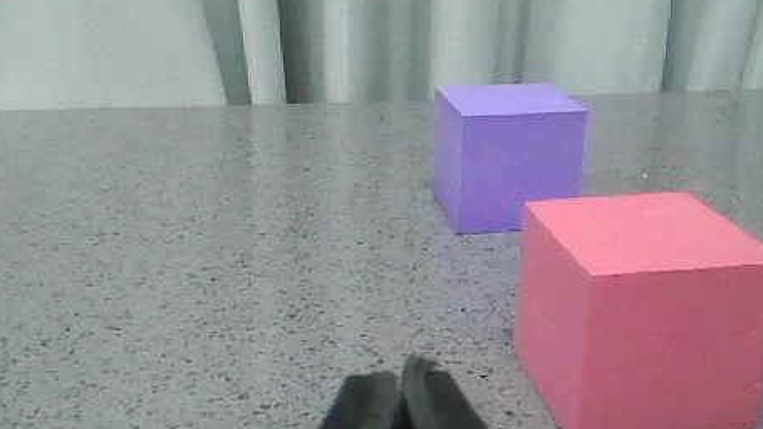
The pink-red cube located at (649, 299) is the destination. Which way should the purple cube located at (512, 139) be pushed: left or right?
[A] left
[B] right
B

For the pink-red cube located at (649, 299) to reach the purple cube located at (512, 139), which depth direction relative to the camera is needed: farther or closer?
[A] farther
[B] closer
A

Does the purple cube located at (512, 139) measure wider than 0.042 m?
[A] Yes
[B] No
A

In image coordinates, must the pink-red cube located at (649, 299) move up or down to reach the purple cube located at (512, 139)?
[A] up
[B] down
A

